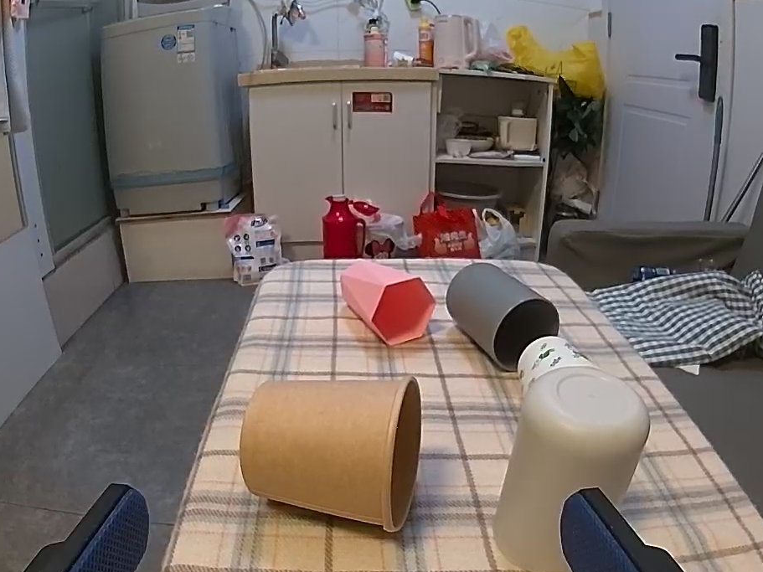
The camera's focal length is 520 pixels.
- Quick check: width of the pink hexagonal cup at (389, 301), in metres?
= 0.06
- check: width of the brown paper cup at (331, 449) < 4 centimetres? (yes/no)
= no
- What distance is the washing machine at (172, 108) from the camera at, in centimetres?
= 170
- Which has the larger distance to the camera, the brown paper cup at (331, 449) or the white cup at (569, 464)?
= brown paper cup
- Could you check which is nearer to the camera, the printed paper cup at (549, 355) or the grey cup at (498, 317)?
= printed paper cup
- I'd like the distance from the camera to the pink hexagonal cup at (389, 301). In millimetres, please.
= 471
